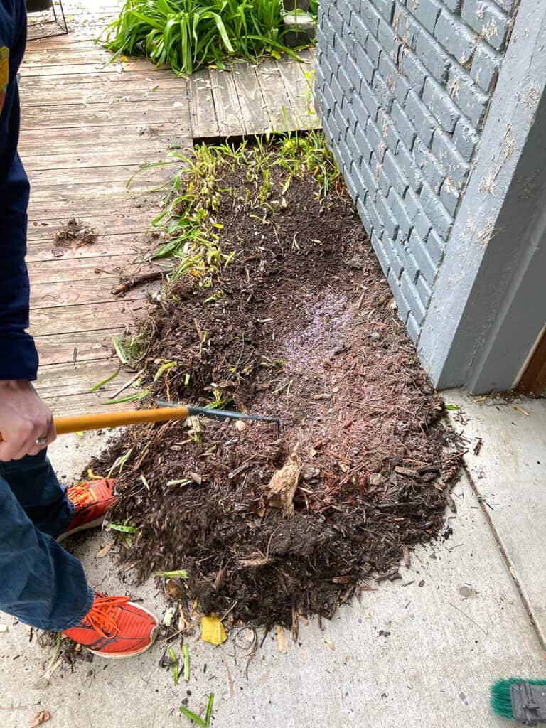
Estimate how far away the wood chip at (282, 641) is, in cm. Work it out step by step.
Edge pixels: (280, 626), (283, 653)
Physical size ≈ 8.1 cm
Size in pixels = √((283 - 280)² + (653 - 626)²) = 27 px
Focal length ≈ 540 px
Distance from the camera = focal length × physical size / size in pixels = 540 × 8.1 / 27 = 162.0 cm
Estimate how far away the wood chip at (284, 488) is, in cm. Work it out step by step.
Edge pixels: (295, 454), (282, 514)
Physical size ≈ 20.1 cm
Size in pixels = √((295 - 282)² + (514 - 454)²) = 61 px
Distance from the camera = focal length × physical size / size in pixels = 540 × 20.1 / 61 = 177.9 cm
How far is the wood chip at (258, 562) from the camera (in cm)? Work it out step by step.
Edge pixels: (239, 565), (274, 559)
Physical size ≈ 10.7 cm
Size in pixels = √((274 - 239)² + (565 - 559)²) = 36 px
Distance from the camera = focal length × physical size / size in pixels = 540 × 10.7 / 36 = 160.5 cm
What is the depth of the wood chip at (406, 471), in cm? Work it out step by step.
Edge pixels: (394, 468), (419, 474)
Physical size ≈ 8.8 cm
Size in pixels = √((419 - 394)² + (474 - 468)²) = 26 px
Distance from the camera = focal length × physical size / size in pixels = 540 × 8.8 / 26 = 182.8 cm
